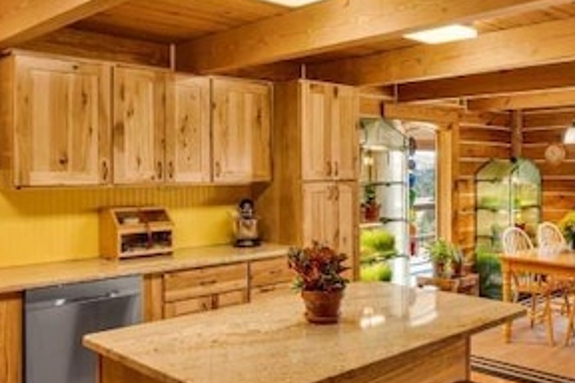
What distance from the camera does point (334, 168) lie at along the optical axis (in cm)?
497

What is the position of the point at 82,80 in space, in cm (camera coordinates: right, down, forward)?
(-118, -67, 405)

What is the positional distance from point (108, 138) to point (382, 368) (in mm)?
2649

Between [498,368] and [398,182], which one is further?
[398,182]

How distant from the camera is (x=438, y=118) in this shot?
6.68 meters

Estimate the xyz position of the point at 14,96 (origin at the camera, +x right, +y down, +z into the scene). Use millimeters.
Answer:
(-1463, -531, 3812)

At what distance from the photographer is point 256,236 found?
492 cm

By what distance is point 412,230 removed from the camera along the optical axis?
658 centimetres

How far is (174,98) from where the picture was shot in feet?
14.6

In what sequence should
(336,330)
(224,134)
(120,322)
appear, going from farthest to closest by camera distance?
1. (224,134)
2. (120,322)
3. (336,330)

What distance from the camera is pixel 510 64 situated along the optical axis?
12.9 feet

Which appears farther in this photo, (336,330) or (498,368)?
(498,368)

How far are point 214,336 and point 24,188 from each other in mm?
1967

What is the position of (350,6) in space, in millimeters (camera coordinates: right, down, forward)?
(333, -953, 3228)

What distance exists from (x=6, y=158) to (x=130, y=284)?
3.26ft

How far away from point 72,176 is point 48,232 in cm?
46

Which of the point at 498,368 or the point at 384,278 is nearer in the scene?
the point at 498,368

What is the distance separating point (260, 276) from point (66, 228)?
125 cm

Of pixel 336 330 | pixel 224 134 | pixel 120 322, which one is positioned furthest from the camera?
pixel 224 134

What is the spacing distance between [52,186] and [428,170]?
13.6ft

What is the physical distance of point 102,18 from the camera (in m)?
4.01

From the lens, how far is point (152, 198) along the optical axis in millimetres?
4660

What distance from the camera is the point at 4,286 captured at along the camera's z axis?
3505 millimetres
